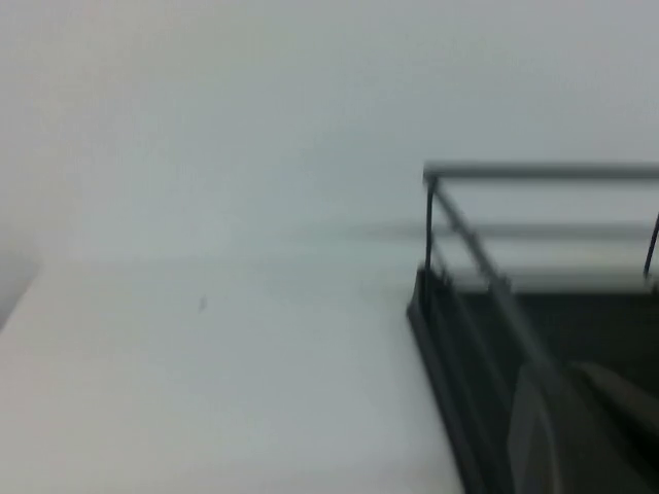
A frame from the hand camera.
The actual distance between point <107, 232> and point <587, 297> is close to 42.9 cm.
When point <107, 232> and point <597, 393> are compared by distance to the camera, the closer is point <597, 393>.
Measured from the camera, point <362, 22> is 50.2 cm away.
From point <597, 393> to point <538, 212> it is 53.6 cm.
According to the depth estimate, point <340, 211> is 58.3 cm from the camera.
